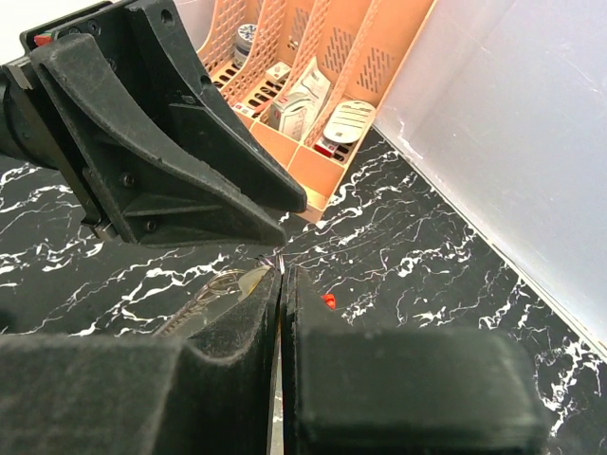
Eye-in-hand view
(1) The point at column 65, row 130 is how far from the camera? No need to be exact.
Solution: ~0.16 meters
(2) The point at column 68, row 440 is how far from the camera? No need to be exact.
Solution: ~0.03 meters
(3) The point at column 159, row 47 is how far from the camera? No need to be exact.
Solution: ~0.17 meters
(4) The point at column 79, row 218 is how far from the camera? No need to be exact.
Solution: ~0.54 meters
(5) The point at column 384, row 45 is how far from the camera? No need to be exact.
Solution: ~0.67 meters
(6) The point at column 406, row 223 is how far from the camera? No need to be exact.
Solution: ~0.67 meters
